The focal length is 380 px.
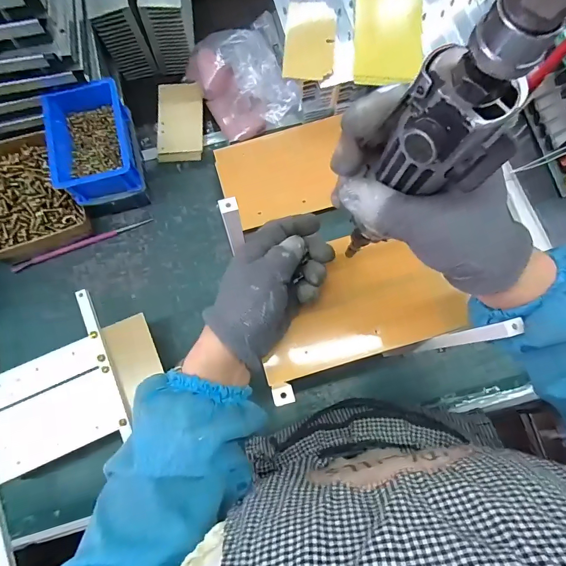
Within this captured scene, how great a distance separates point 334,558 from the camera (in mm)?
192

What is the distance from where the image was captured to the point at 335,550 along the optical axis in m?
0.20

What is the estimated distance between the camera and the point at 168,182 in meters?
0.59

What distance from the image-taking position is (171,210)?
0.57 metres

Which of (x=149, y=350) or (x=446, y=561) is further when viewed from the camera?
(x=149, y=350)

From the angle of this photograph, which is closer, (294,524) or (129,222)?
(294,524)

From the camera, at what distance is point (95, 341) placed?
1.528 ft

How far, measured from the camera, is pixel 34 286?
0.54 meters

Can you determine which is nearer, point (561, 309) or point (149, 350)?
point (561, 309)

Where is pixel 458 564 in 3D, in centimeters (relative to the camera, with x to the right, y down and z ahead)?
(8.1, 13.1, 17.5)

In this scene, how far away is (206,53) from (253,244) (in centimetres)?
41.6

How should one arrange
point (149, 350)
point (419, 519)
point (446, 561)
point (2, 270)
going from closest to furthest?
point (446, 561)
point (419, 519)
point (149, 350)
point (2, 270)

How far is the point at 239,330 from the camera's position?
0.916 feet

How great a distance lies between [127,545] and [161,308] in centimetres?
32.9

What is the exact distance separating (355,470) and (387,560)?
90 millimetres

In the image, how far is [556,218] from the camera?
1.882 feet

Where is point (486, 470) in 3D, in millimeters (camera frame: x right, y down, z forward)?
(124, 113, 229)

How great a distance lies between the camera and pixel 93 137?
21.35 inches

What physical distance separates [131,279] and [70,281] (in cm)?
8.2

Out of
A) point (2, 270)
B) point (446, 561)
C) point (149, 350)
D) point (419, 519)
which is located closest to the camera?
point (446, 561)

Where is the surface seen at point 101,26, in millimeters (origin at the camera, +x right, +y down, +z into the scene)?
(-267, -376, 555)

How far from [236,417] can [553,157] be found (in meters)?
0.63

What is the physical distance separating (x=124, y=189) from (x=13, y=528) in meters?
0.45
